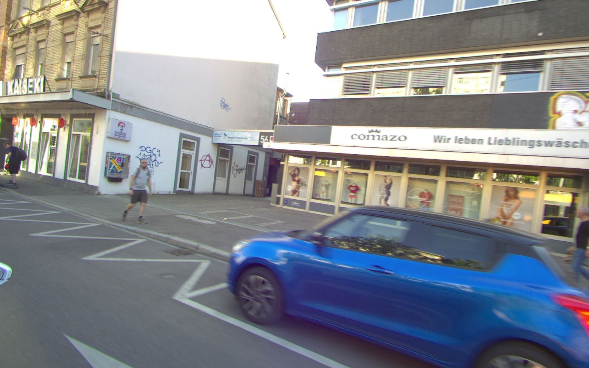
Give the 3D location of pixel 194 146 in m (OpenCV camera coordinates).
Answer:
(-5.72, -2.49, 17.18)

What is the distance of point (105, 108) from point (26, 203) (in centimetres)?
503

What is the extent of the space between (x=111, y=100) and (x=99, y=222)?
7.20 meters

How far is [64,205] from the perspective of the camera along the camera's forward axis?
9.95m

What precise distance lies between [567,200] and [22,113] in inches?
1346

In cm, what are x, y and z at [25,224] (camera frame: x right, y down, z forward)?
(-602, 68, 672)

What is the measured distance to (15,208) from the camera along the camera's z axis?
8456 millimetres

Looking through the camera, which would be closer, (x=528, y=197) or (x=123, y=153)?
(x=528, y=197)

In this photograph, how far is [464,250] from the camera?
8.80 ft

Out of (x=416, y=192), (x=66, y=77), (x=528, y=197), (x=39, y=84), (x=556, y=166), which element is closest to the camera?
(x=556, y=166)

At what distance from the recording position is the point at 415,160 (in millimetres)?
12038

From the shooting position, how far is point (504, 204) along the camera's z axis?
11047mm

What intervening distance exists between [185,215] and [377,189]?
7951mm

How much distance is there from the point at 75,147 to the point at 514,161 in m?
18.1

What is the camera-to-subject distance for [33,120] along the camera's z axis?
1588 centimetres

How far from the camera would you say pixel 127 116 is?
44.9ft

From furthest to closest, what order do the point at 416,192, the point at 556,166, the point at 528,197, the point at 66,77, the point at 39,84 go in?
the point at 66,77
the point at 39,84
the point at 416,192
the point at 528,197
the point at 556,166

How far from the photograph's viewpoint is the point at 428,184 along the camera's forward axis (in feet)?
41.7

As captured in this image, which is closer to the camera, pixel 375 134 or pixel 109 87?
pixel 375 134

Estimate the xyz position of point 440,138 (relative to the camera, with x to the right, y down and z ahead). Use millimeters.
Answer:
(5210, -1857, 10895)

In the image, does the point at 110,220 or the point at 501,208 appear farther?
the point at 501,208

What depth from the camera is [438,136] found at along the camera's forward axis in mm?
10908

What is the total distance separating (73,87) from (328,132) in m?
12.3
